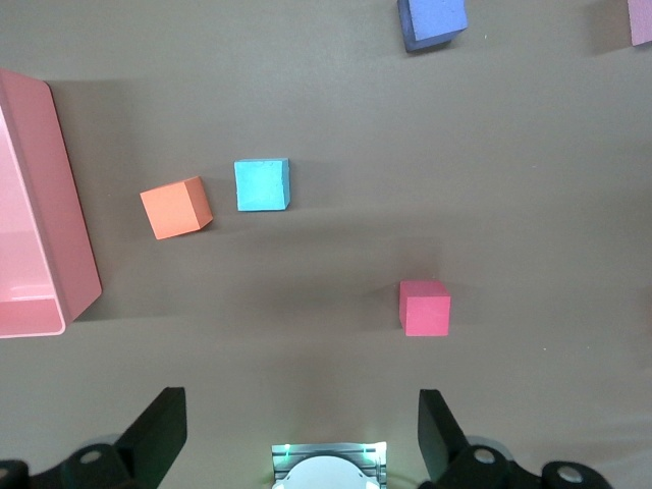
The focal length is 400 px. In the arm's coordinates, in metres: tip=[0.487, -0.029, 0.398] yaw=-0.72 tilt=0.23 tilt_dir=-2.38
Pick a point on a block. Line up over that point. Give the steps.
Block: at (177, 209)
Spot straight below the gripper: (327, 202)
Gap right in the image ≈ -0.184 m
Gap up in the image ≈ 0.007 m
Image right, in the arm's axes = (cos(yaw), sin(yaw)) = (cos(-0.72), sin(-0.72)) = (0.752, -0.659)
Image up, in the arm's axes = (-sin(yaw), cos(yaw)) = (0.659, 0.752)
Move = gap right × image right + gap up × image up = -0.184 × (0.752, -0.659) + 0.007 × (0.659, 0.752) = (-0.134, 0.127) m
Target = tip + move = (0.487, -0.029) + (-0.134, 0.127) = (0.353, 0.098) m
Distance to move = √((-0.134)² + 0.127²) = 0.185 m
Already lined up (within 0.02 m)? 0.185 ≥ 0.02, so no
